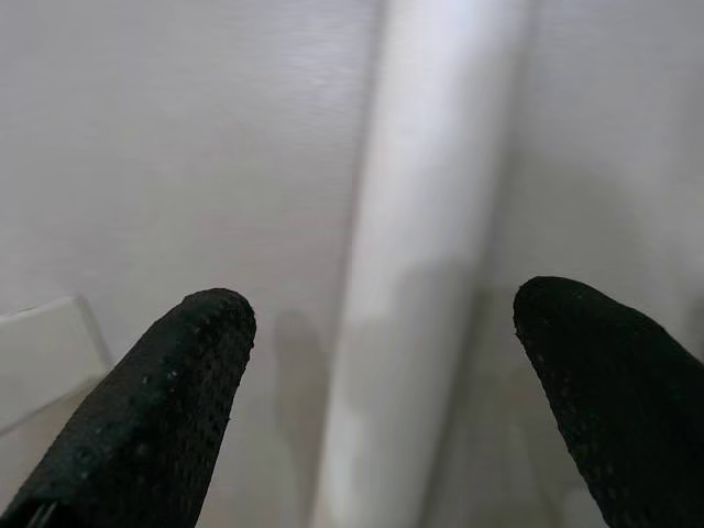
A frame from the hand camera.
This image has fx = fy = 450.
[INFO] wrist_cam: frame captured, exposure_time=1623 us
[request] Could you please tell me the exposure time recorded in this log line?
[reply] 1623 us
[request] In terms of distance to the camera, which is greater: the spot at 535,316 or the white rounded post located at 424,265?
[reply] the white rounded post located at 424,265
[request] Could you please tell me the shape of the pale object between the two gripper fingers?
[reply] It is long and straight, with a rounded surface like a tube or post.
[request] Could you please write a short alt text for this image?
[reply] Two black gripper fingers on either side of a blurry white post-like object.
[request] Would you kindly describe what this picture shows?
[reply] Two dark, textured gripper fingers reach in from the lower left and lower right, on either side of a long, blurry white post-like object against a pale grey background, with part of a flat whitish object at the left edge.
